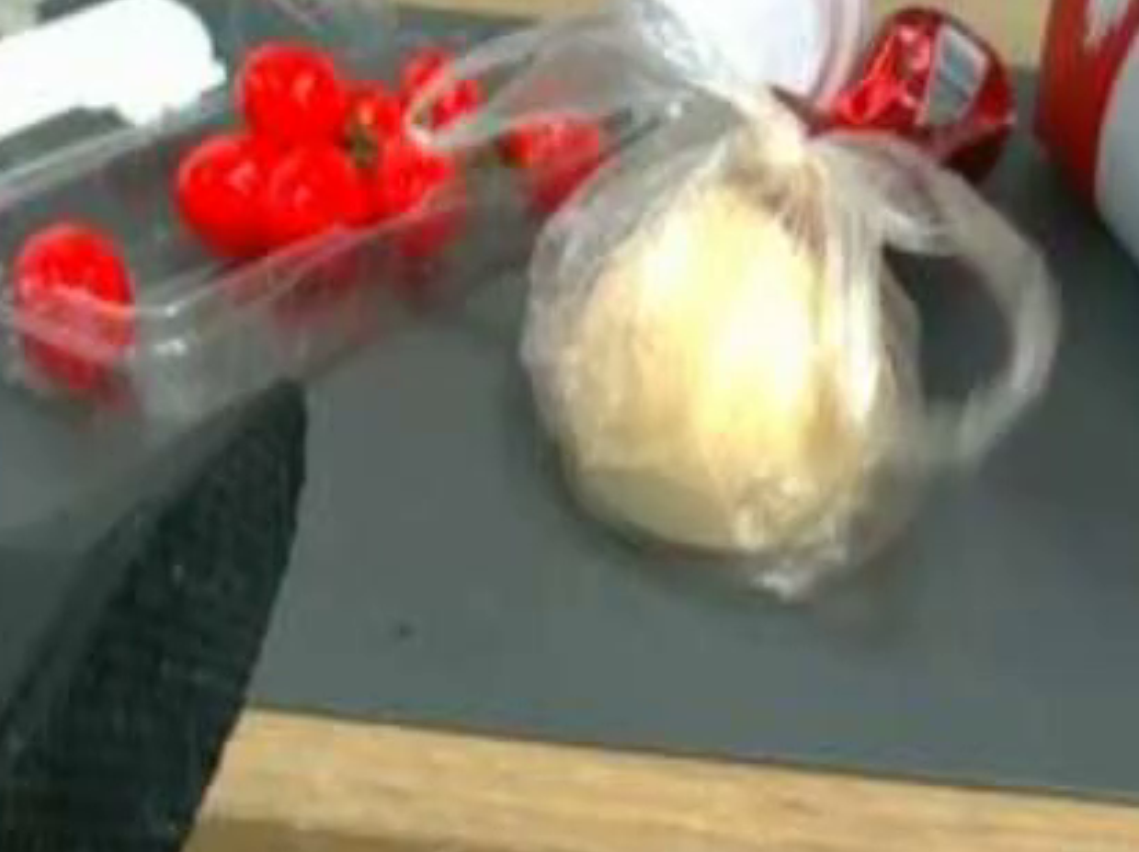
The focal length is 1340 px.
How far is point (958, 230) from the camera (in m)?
0.323
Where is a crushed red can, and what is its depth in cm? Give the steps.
Location: (928, 86)
Edges: (859, 58), (1014, 116)
Apparent size = √((1014 - 859)² + (116 - 58)²) = 165 px
Real size ≈ 5.5 cm
Distance = focal length · real size / apparent size = 1340 · 5.5 / 165 = 44.7 cm
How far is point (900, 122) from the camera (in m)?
0.444
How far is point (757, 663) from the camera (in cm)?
28.4
